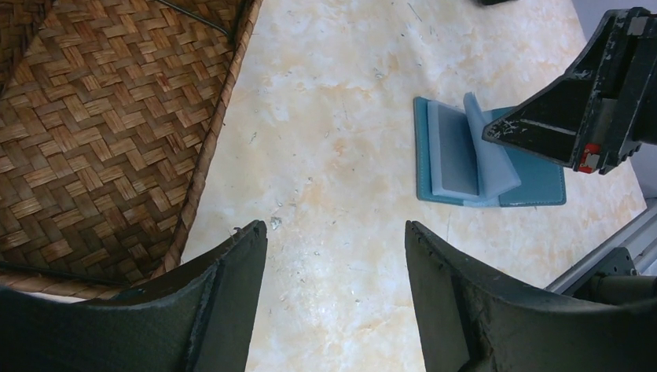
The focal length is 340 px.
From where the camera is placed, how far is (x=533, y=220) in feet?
1.262

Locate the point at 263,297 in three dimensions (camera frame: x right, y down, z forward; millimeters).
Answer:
(-44, 76, 233)

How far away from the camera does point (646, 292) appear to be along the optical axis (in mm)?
349

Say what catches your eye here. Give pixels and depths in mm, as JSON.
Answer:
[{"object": "brown woven tray", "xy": [98, 138], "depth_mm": 205}]

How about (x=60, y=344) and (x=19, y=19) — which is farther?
(x=19, y=19)

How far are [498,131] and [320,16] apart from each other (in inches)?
7.22

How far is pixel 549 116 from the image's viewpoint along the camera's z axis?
0.811 ft

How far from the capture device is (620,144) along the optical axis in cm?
20.1

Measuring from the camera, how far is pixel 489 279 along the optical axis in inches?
3.40

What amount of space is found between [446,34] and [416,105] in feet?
0.369

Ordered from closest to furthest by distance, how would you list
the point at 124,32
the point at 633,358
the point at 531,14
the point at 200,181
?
1. the point at 633,358
2. the point at 200,181
3. the point at 124,32
4. the point at 531,14

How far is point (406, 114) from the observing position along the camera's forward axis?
12.78 inches

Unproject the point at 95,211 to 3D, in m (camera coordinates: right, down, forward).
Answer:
(-0.135, 0.015, 0.197)

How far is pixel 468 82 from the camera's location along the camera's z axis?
37.7 cm

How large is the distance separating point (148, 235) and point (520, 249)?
359 mm

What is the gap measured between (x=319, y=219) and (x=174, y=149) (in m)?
0.113

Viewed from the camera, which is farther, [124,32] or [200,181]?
[124,32]

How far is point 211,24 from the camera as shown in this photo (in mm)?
248
